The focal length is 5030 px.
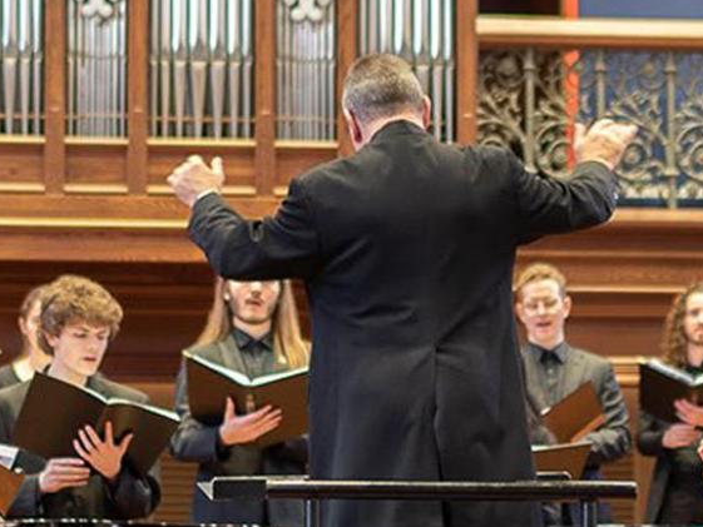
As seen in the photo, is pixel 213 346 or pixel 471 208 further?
pixel 213 346

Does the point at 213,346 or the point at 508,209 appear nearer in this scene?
the point at 508,209

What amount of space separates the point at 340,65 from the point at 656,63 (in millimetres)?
1181

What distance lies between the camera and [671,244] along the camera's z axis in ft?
54.6

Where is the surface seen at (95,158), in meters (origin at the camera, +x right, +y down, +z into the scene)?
(-0.82, -0.34, 16.09)

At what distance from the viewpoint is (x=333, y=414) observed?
885cm

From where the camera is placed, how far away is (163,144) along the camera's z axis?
1614 cm

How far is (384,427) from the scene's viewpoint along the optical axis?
8.74 meters

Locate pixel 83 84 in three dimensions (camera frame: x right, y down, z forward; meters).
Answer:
(-0.86, -0.57, 16.11)

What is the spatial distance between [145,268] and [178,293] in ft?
1.01

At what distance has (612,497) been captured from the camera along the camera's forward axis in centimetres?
840

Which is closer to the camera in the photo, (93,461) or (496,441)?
(496,441)

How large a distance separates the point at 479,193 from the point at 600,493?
0.60 m

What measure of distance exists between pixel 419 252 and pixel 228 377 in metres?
2.95

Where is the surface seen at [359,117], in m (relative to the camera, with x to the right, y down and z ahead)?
(0.01, -0.26, 8.97)

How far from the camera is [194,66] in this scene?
1619 centimetres

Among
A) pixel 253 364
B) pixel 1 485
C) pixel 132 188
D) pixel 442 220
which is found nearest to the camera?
pixel 442 220

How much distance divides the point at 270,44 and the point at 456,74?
24.5 inches

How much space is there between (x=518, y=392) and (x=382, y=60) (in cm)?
65

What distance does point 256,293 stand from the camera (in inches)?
496

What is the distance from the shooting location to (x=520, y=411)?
29.4ft

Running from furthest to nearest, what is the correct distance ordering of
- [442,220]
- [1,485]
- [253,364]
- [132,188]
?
[132,188]
[253,364]
[1,485]
[442,220]

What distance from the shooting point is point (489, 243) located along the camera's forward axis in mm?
8848
